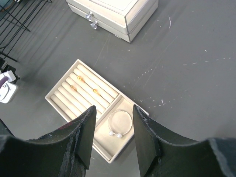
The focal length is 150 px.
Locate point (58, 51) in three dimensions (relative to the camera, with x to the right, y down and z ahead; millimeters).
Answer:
(-179, -115, 432)

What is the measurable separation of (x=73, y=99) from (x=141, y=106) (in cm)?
17.1

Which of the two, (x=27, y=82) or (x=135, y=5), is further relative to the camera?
(x=27, y=82)

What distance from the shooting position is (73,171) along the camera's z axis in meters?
0.072

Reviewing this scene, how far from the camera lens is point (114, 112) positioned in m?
0.345

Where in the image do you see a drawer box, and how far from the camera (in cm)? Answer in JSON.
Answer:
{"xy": [114, 15], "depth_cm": 32.4}

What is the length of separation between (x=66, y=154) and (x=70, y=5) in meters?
0.477

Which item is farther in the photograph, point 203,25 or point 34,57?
point 34,57

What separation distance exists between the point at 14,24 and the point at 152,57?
1.590 ft

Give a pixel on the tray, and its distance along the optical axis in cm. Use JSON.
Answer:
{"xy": [63, 100], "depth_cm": 37.1}

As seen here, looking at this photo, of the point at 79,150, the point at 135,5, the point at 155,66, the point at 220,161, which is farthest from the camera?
the point at 155,66

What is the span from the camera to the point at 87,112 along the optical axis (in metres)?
0.120

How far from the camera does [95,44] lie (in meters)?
0.413

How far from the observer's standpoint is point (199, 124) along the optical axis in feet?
1.011

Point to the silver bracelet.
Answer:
(130,123)

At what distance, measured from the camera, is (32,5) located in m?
0.501

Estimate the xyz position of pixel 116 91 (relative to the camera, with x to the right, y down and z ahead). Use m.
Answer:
(-0.002, 0.004, 0.343)

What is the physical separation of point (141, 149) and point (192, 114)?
26.2cm

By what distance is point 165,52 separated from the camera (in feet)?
1.199

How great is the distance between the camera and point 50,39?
1.477 ft
